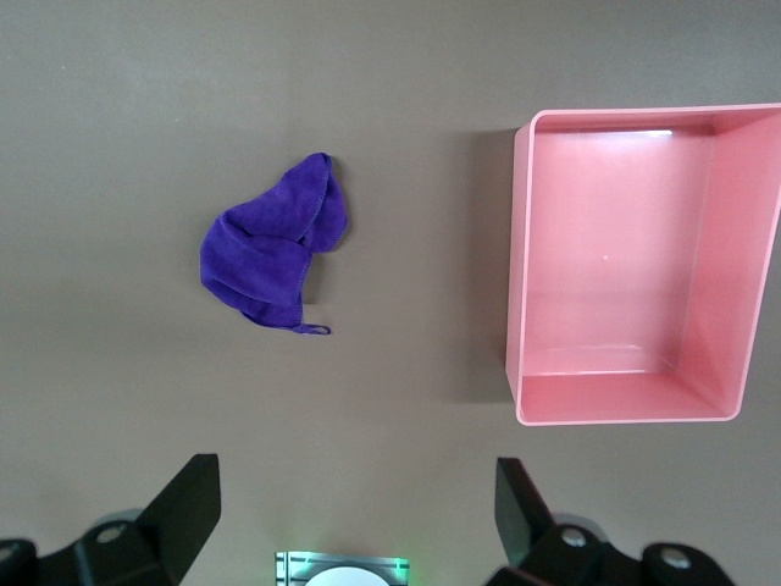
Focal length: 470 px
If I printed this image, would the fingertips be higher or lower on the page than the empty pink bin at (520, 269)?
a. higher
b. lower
b
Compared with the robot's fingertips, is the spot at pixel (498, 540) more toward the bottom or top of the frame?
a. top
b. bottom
b
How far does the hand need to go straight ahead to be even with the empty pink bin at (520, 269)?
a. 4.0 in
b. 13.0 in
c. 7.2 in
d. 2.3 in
b
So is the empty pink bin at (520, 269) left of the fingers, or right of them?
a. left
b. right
b
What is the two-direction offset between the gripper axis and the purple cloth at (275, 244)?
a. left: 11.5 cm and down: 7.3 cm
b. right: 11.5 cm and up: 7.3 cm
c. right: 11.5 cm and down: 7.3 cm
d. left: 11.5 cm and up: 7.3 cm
d
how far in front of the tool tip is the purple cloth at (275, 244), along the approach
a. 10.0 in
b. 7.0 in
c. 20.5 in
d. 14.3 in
d
